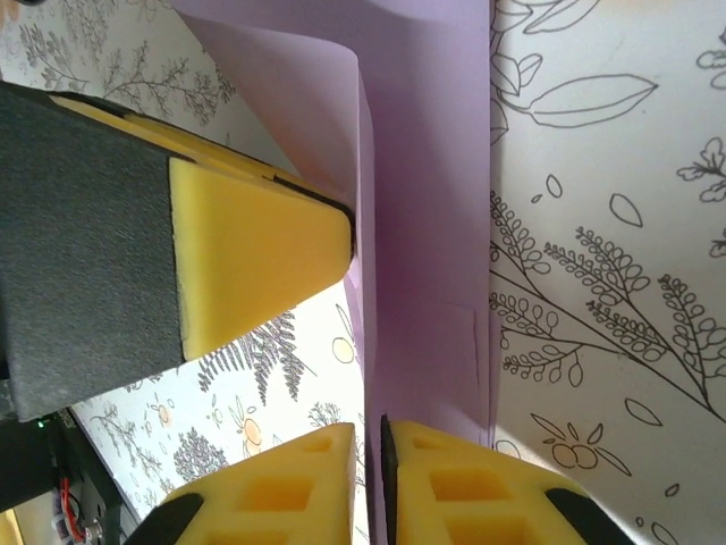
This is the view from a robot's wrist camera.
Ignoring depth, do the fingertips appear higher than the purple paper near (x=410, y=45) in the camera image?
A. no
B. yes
A
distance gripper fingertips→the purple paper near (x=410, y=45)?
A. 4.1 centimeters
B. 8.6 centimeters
B
